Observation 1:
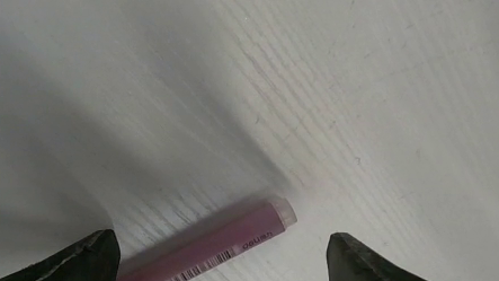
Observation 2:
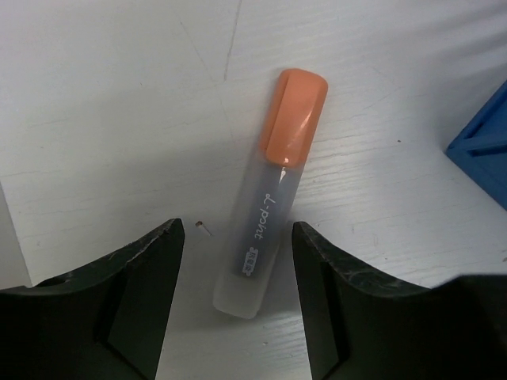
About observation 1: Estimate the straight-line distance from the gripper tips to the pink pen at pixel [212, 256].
8mm
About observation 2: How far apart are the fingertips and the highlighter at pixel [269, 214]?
17mm
